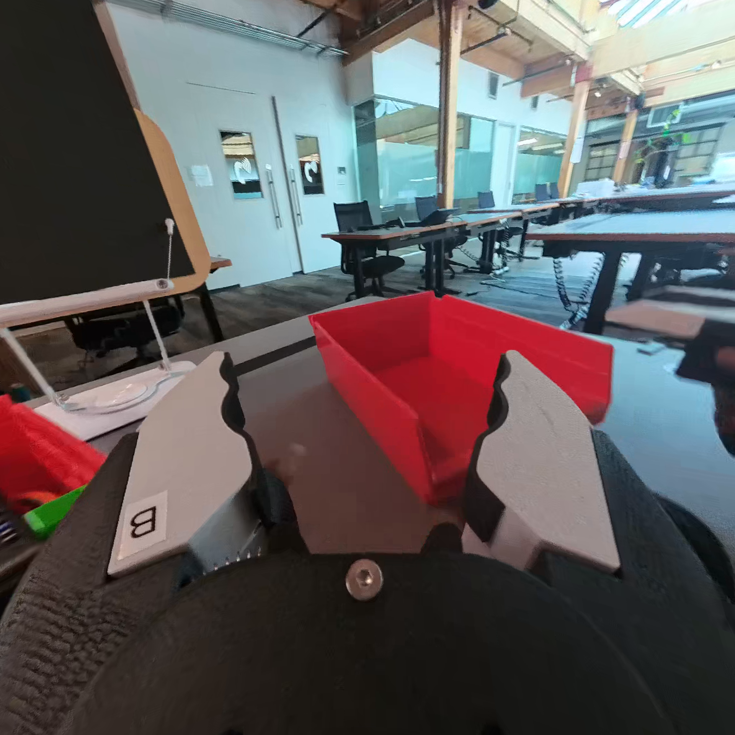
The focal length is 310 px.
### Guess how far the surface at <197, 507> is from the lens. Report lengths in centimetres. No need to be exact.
6 centimetres

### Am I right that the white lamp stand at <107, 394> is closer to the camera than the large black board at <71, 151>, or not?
nope

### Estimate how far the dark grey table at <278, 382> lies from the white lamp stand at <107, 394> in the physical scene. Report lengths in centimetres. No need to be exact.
26 centimetres

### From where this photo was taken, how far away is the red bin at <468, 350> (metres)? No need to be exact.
0.44 metres

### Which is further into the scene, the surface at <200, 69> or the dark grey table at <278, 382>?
the surface at <200, 69>

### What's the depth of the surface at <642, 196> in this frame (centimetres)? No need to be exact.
208 centimetres

